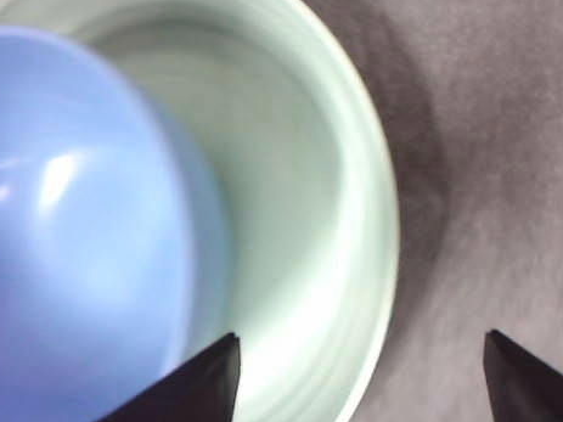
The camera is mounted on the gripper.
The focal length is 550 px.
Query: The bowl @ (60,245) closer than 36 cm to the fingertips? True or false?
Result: true
